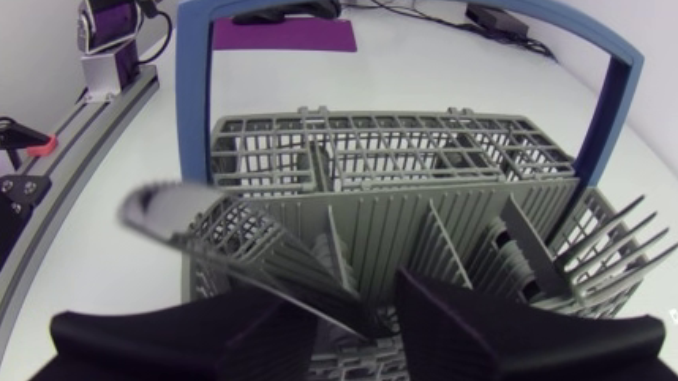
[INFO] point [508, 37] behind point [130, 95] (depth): 47.0 centimeters
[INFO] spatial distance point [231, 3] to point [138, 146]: 35.4 centimeters
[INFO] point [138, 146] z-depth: 38.0 centimeters
